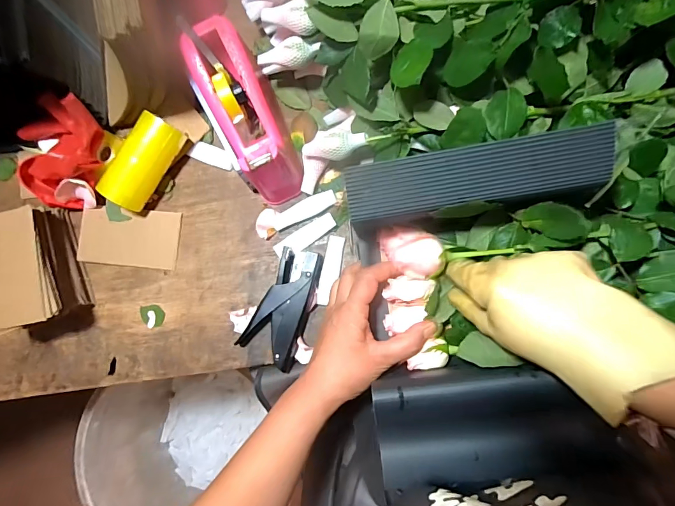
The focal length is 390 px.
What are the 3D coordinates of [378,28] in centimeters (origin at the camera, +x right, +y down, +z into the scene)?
(4.2, -22.9, 40.4)

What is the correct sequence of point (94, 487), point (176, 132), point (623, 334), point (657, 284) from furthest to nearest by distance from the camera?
point (94, 487), point (176, 132), point (657, 284), point (623, 334)

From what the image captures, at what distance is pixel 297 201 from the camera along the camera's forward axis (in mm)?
520

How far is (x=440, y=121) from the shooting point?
440mm

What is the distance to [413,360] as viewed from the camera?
371 mm

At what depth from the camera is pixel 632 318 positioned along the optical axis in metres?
0.264

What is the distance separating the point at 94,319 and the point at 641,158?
0.678 meters

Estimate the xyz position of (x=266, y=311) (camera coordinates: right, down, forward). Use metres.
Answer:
(-0.089, 0.073, 0.495)

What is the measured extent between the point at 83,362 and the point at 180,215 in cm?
23.9

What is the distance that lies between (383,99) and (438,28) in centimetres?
9.4

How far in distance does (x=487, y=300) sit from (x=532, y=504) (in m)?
0.135

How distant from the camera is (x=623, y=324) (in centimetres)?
25.9

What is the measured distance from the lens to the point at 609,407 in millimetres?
247

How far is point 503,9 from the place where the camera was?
415mm

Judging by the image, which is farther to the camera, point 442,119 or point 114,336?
point 114,336

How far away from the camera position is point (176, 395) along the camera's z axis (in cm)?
123.1

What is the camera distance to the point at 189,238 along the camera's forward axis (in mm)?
530

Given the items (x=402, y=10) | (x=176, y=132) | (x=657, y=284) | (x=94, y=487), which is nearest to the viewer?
(x=657, y=284)

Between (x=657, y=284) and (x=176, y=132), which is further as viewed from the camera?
(x=176, y=132)

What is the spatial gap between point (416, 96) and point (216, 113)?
234mm

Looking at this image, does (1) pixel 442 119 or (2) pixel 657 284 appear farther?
(1) pixel 442 119

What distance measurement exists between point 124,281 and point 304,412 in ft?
1.085

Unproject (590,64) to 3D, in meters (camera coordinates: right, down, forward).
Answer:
(0.261, -0.195, 0.411)
